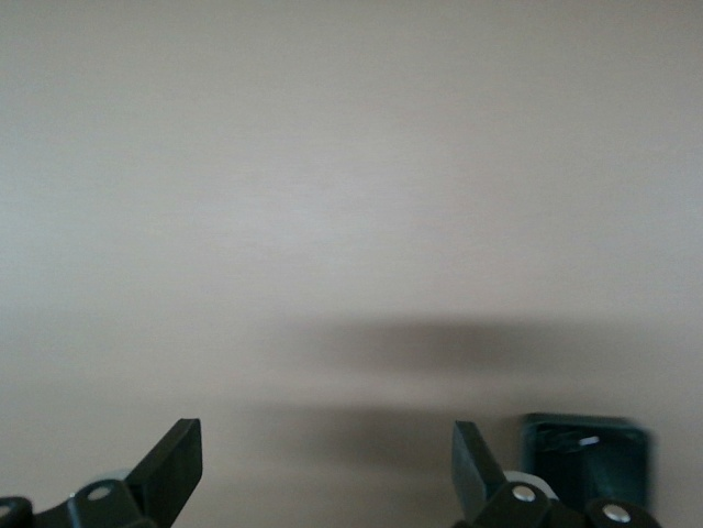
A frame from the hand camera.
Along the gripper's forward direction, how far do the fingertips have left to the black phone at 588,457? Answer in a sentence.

The gripper's remaining advance to be level with the black phone at 588,457 is 2.6in.

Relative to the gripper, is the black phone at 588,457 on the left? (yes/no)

No

